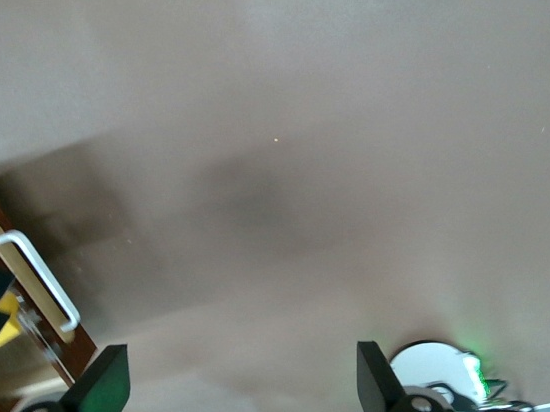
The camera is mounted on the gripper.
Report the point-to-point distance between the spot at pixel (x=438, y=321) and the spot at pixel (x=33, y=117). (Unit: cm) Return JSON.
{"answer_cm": 77.5}
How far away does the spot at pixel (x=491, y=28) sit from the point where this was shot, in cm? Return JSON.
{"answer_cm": 51.6}
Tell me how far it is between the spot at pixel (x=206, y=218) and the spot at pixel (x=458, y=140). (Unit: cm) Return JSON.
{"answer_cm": 41.3}
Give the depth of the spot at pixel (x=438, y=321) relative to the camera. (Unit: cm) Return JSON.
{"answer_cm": 71.7}
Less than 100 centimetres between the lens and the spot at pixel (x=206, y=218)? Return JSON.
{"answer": true}
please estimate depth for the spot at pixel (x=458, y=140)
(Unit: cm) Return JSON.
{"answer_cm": 57.9}
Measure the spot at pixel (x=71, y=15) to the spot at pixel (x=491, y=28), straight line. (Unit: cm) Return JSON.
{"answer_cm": 57.2}
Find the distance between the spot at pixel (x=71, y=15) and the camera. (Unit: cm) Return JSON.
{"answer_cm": 53.1}
